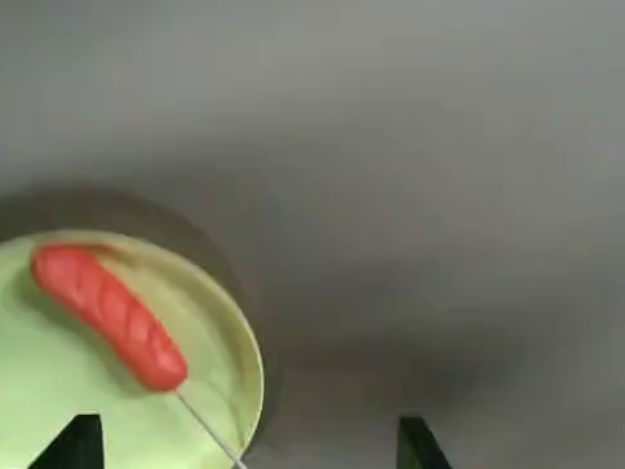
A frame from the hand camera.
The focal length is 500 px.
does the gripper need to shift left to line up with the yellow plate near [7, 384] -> yes
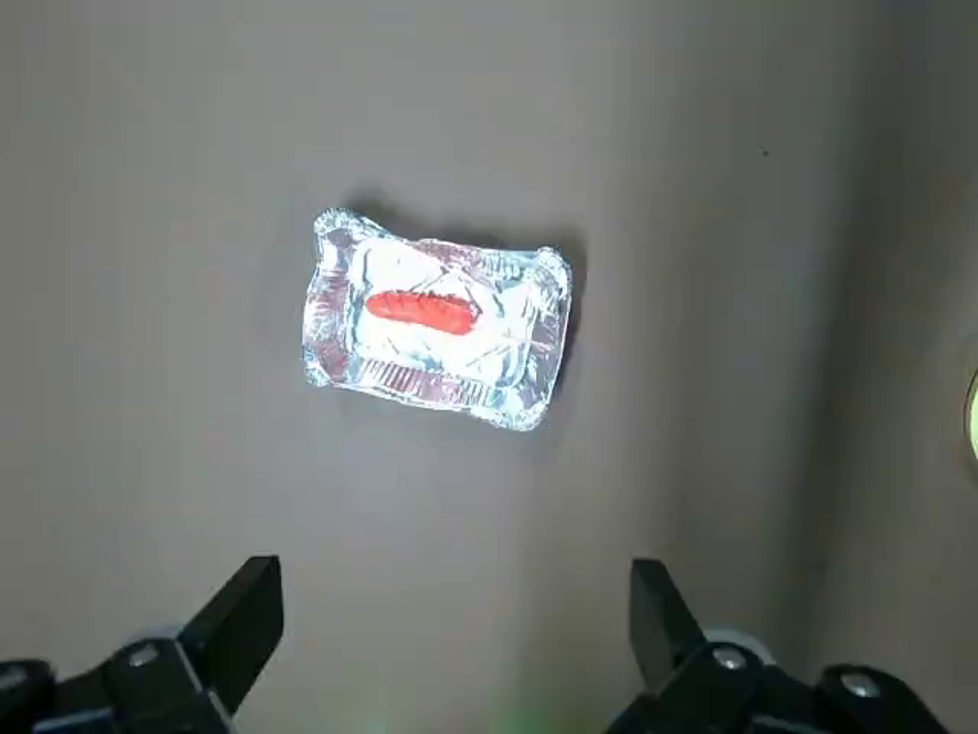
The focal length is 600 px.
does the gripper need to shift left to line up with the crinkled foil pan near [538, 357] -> no
